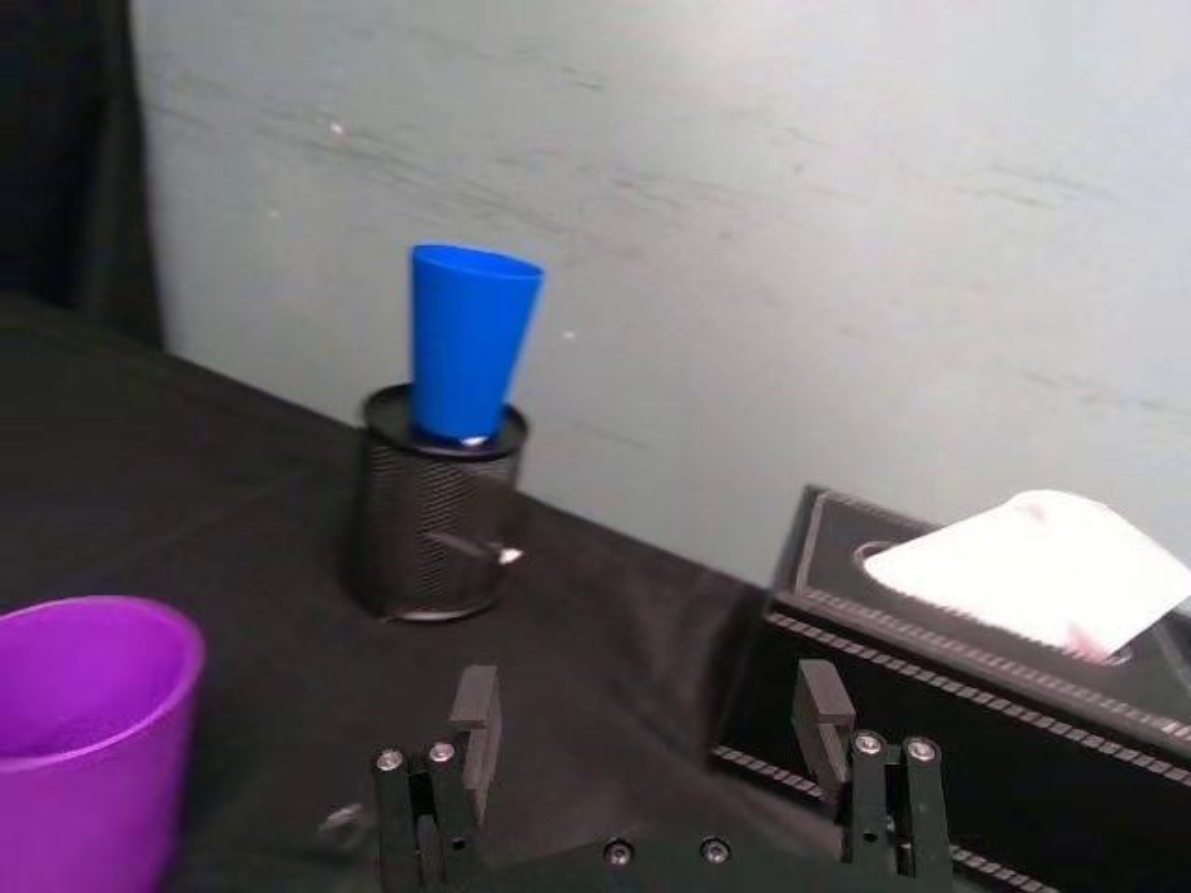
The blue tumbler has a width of 0.05 m.
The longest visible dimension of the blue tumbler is 0.10 m.
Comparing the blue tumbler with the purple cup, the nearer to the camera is the purple cup.
